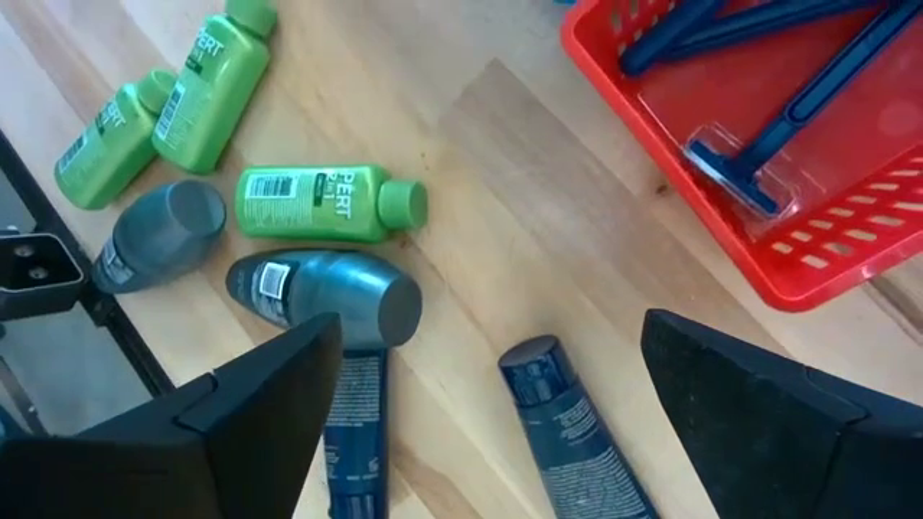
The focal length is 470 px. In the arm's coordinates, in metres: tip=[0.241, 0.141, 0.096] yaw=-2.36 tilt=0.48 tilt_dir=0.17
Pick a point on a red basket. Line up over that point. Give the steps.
Red basket: pixel (851, 235)
Going straight down, the gripper lands at: (575, 280)
Error right in the picture ≈ 0.088 m
Error up in the picture ≈ 0.023 m
Picture right, in the arm's axes = (cos(yaw), sin(yaw)) = (cos(-2.36), sin(-2.36)) = (-0.710, -0.704)
Picture up, in the arm's axes = (-sin(yaw), cos(yaw)) = (0.704, -0.710)
Move = error right · picture right + error up · picture up = 0.088 · (-0.710, -0.704) + 0.023 · (0.704, -0.710) = (-0.046, -0.078) m
Goal = tip + move = (0.241, 0.141) + (-0.046, -0.078) = (0.195, 0.063) m
Distance to move = √((-0.046)² + (-0.078)²) = 0.091 m
Lined up before moving (within 0.02 m)? 0.091 ≥ 0.02, so no
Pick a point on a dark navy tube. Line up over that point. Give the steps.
Dark navy tube: pixel (594, 490)
Going straight down, the gripper lands at: (575, 280)
Error right in the picture ≈ 0.013 m
Error up in the picture ≈ -0.086 m
Picture right, in the arm's axes = (cos(yaw), sin(yaw)) = (cos(-2.36), sin(-2.36)) = (-0.710, -0.704)
Picture up, in the arm's axes = (-sin(yaw), cos(yaw)) = (0.704, -0.710)
Move = error right · picture right + error up · picture up = 0.013 · (-0.710, -0.704) + (-0.086) · (0.704, -0.710) = (-0.070, 0.052) m
Goal = tip + move = (0.241, 0.141) + (-0.070, 0.052) = (0.171, 0.193) m
Distance to move = √((-0.070)² + 0.052²) = 0.087 m
Lined up before moving (within 0.02 m)? 0.087 ≥ 0.02, so no
